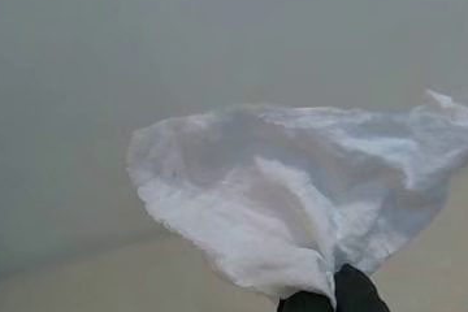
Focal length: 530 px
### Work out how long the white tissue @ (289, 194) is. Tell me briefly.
Roughly 2.6 inches at its longest.

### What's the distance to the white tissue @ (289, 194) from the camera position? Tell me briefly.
Somewhere near 4.5 inches.

